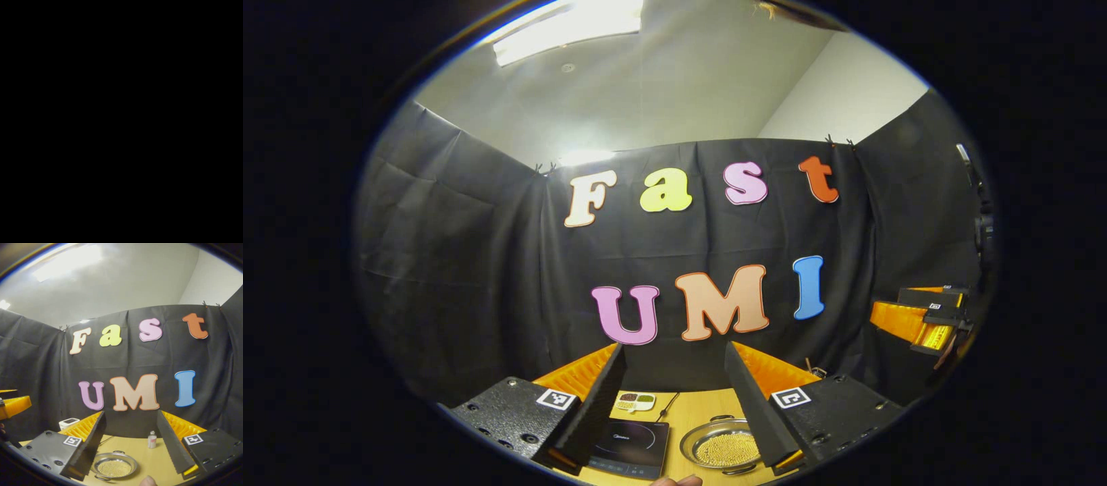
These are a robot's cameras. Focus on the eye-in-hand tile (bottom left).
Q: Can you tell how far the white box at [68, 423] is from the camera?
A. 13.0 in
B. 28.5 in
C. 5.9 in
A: B
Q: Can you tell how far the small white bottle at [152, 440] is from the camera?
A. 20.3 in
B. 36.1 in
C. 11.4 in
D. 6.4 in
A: A
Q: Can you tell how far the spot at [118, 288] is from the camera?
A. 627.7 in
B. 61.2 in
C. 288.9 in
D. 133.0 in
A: B
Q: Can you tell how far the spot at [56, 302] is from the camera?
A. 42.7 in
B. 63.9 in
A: B
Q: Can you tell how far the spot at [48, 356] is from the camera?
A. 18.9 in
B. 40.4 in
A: B
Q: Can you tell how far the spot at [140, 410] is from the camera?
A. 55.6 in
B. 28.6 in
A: B
